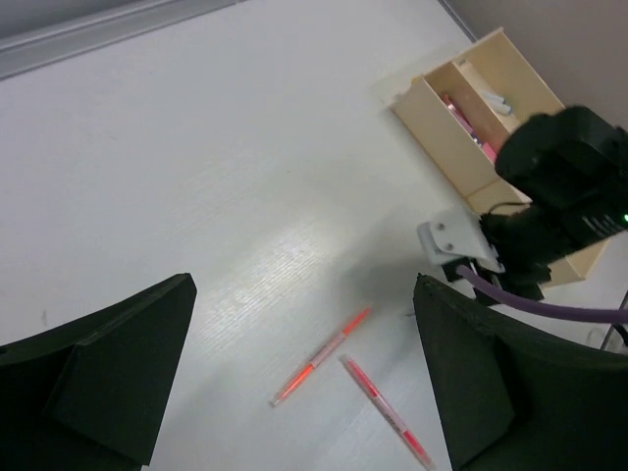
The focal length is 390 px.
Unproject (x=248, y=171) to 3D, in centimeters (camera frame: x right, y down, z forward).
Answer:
(-7.8, -7.3, 43.3)

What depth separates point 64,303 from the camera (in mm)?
328

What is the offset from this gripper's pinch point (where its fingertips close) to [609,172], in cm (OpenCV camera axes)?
(21.2, -6.3, 11.8)

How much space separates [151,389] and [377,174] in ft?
1.395

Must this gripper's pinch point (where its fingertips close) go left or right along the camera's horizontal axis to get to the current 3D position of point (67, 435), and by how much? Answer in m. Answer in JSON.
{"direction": "left", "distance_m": 0.043}

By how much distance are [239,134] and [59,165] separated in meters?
0.183

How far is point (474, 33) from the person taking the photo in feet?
2.428

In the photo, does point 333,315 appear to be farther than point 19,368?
Yes

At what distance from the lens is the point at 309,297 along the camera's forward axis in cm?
41.2

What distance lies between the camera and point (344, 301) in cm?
42.6

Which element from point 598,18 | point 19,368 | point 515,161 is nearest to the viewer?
point 19,368

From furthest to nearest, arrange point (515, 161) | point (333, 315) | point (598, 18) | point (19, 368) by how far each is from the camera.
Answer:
point (598, 18) > point (333, 315) > point (515, 161) > point (19, 368)

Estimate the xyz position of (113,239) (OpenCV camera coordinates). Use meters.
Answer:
(-0.192, 0.004, 0.359)

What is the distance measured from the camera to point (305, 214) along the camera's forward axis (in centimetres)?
44.3

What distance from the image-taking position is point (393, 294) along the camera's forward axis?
1.484 ft

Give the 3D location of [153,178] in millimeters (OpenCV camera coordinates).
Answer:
(-168, -59, 391)

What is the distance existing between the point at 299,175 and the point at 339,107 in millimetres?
124

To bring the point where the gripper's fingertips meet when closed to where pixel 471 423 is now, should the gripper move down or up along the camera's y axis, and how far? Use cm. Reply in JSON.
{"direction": "down", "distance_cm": 2.8}

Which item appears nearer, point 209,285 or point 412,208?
point 209,285

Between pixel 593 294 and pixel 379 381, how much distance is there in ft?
1.319

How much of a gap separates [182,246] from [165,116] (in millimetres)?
150

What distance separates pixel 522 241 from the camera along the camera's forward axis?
33.6 cm

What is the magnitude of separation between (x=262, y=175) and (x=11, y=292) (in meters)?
0.255

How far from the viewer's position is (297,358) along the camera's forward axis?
387mm

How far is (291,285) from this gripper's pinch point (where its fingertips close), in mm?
263

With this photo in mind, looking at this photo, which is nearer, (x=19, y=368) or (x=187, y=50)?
(x=19, y=368)

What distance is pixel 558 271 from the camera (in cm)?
48.7
